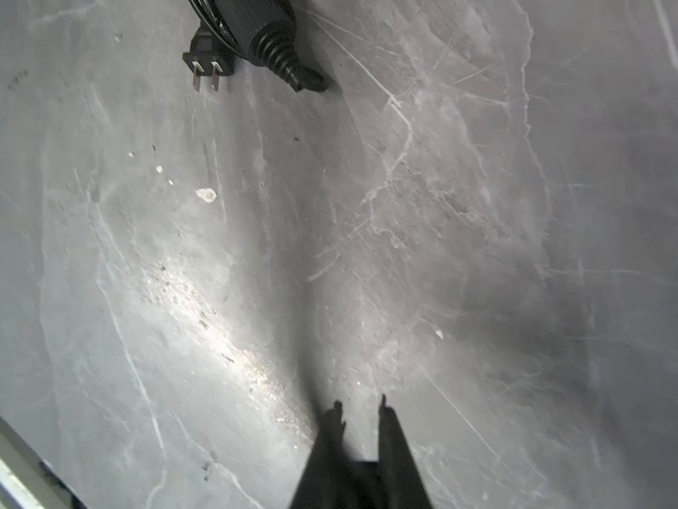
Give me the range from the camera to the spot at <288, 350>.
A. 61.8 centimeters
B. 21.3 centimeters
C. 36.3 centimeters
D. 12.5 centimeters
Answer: B
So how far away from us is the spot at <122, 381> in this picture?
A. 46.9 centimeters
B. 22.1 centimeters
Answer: B
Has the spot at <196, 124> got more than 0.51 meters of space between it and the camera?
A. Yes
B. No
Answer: B
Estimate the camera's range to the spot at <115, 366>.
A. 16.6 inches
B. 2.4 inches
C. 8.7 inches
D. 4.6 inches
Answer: C
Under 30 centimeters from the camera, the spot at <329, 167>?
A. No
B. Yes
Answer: B
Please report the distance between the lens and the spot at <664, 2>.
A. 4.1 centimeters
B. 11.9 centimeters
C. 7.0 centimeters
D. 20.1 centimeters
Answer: D
